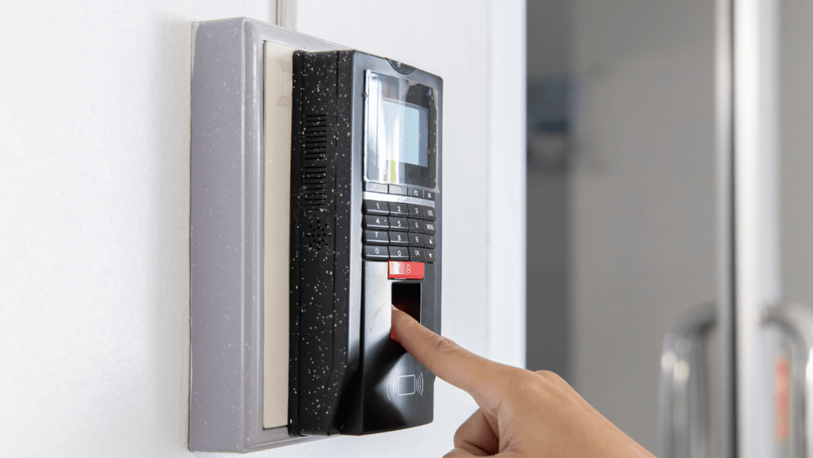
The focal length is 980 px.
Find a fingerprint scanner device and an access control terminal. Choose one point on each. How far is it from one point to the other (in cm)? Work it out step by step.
Fingerprint scanner device: pixel (309, 236), depth ≈ 47.1 cm
Access control terminal: pixel (363, 239), depth ≈ 46.7 cm
Difference across the image ≈ 2.6 cm
Depth difference = 47.1 - 46.7 = 0.4 cm
Total distance = √(difference across the image² + depth difference²) = √(2.6² + 0.4²) = 2.6 cm
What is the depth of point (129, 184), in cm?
43.3
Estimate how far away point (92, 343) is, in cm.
41.8
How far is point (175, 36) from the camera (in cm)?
45.3
